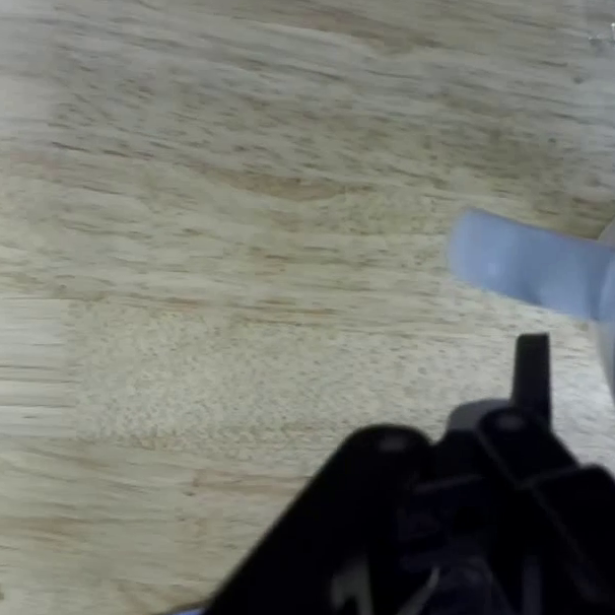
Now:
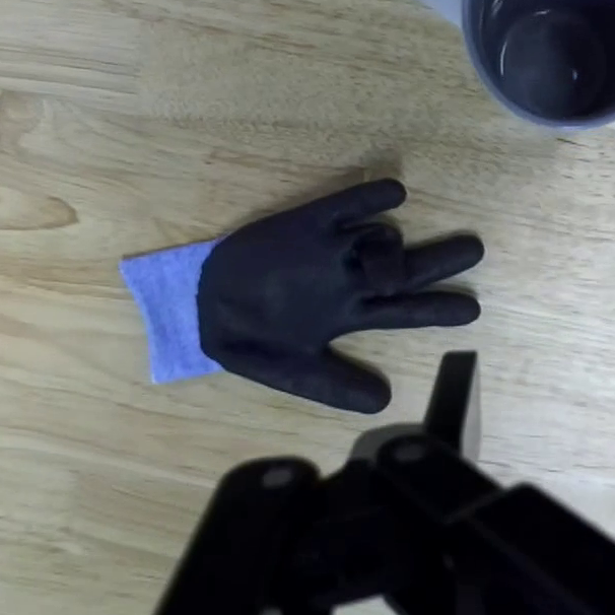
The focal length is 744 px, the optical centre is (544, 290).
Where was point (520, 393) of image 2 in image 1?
out of view
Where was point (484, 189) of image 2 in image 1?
hidden
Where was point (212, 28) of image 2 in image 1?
[179, 301]
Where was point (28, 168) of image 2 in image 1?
out of view
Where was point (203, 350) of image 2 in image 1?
out of view
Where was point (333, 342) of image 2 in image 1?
out of view
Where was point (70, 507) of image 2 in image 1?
out of view
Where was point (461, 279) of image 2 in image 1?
out of view
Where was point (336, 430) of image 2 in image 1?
out of view
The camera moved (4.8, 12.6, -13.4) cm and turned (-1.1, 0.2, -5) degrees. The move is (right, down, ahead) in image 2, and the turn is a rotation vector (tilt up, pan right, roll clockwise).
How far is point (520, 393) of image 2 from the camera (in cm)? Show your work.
Match in image 1: out of view, so can't triangulate
Estimated depth: about 43.5 cm
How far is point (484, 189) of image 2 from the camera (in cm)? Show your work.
Match in image 1: hidden, so can't triangulate
Estimated depth: about 41.5 cm
